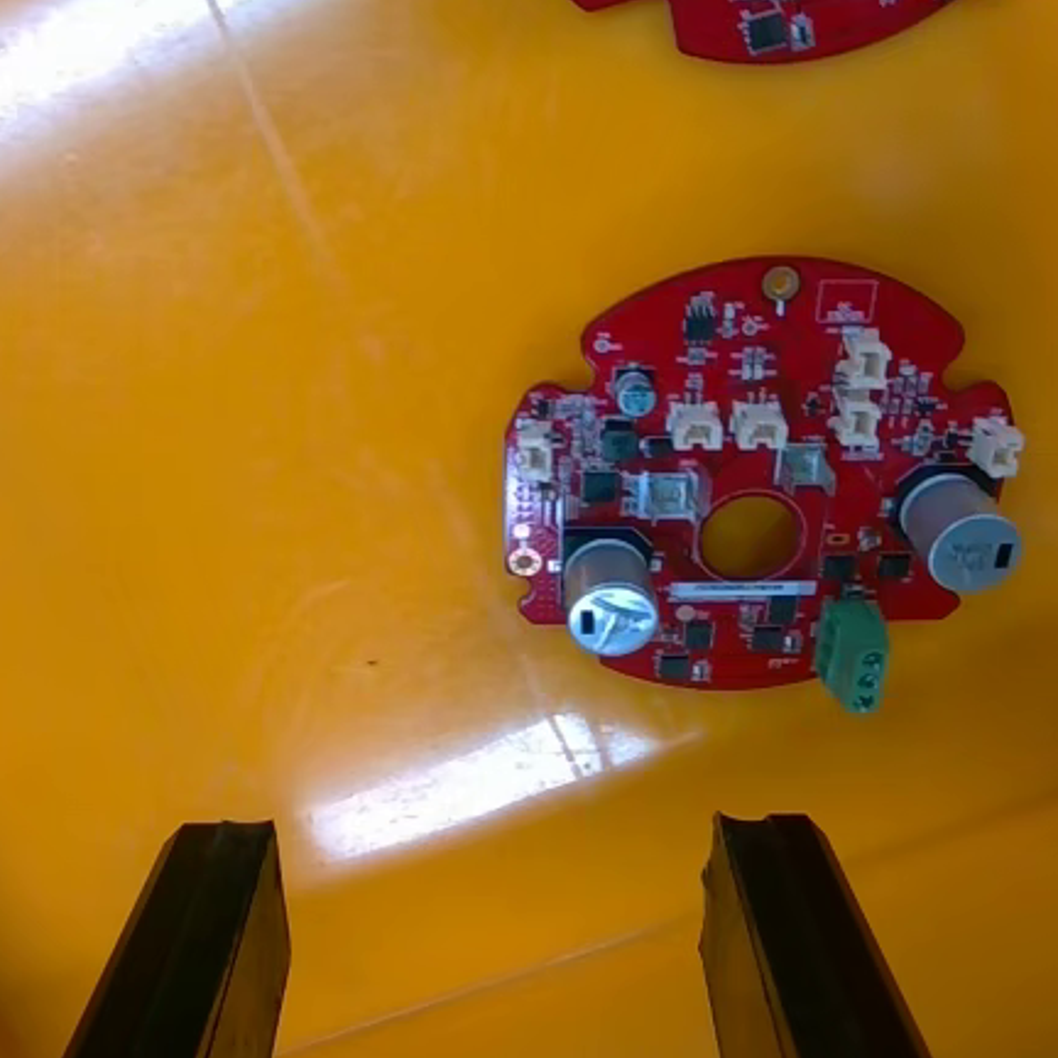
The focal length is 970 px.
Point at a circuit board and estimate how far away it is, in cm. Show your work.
Position in the image: (826, 395)
Edge pixels: (518, 573), (947, 386)
Apparent size = sqrt((947 - 518)^2 + (573 - 386)^2) = 468 px
Actual size: about 8.4 cm
Depth = focal length * actual size / apparent size = 970 * 8.4 / 468 = 17.4 cm
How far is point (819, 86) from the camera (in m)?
0.164
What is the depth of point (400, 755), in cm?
20.2
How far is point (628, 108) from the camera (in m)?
0.165
